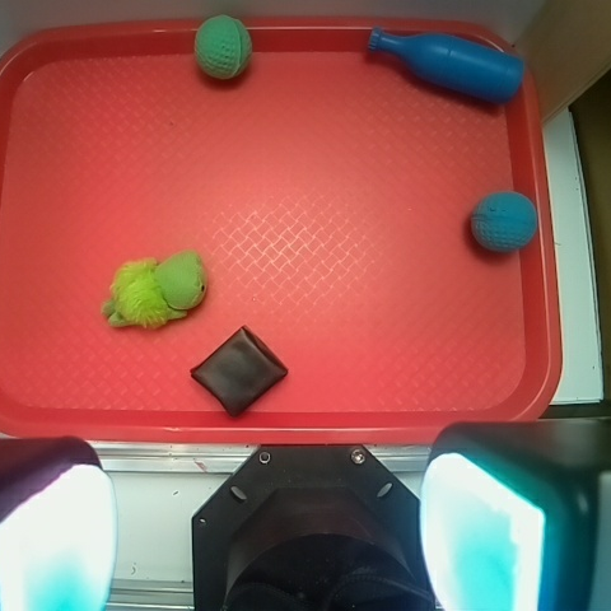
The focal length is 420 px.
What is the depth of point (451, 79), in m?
0.29
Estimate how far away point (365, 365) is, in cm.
28.6
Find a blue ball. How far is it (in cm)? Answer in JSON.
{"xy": [503, 222], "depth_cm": 26.1}
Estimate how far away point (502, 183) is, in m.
0.30
